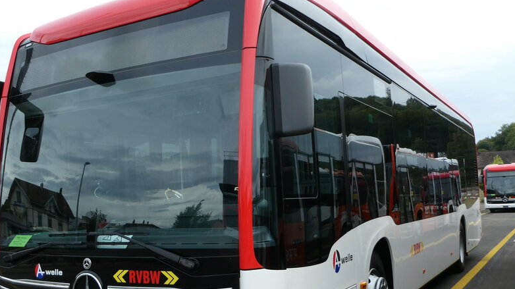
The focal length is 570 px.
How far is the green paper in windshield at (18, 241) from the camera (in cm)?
443.4
